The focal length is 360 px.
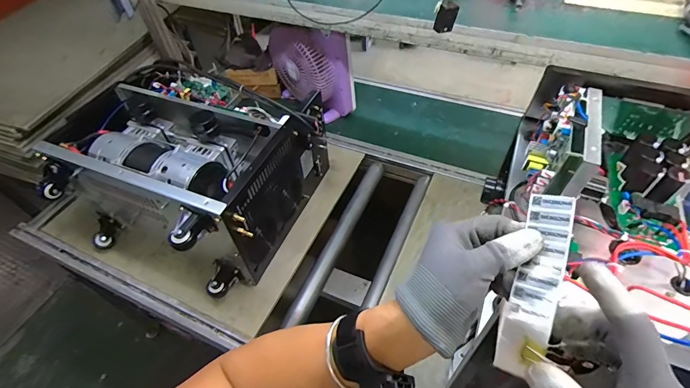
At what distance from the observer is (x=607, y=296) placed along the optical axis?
22.8cm

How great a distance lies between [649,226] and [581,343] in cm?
42.3

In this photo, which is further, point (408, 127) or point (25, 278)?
point (25, 278)

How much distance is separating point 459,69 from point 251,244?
3.538 ft

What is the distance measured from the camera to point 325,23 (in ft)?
2.958

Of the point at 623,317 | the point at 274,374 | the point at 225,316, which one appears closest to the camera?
the point at 623,317

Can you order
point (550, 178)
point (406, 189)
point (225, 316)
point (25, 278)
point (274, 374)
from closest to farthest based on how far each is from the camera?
point (274, 374) < point (550, 178) < point (225, 316) < point (406, 189) < point (25, 278)

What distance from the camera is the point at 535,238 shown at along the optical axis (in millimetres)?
266

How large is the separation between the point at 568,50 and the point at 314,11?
0.571m

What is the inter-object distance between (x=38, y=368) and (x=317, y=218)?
1.608 metres

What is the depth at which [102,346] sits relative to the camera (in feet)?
5.396

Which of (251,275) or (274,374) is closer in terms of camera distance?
(274,374)

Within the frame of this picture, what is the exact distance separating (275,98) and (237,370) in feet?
3.713

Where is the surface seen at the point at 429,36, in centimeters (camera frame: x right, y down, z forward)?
(18.8, -35.1, 81.2)

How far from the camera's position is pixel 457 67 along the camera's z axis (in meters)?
1.416

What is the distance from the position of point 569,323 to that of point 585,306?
0.018m

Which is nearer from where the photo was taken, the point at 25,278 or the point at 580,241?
the point at 580,241

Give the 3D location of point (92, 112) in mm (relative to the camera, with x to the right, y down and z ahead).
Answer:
(-629, -202, 906)

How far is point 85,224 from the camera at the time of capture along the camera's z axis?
103.1 centimetres

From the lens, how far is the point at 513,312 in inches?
10.63

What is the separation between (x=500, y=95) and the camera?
4.208ft

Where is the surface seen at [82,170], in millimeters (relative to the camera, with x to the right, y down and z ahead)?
(-589, -54, 818)

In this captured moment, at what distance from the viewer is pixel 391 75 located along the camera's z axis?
1.493 metres
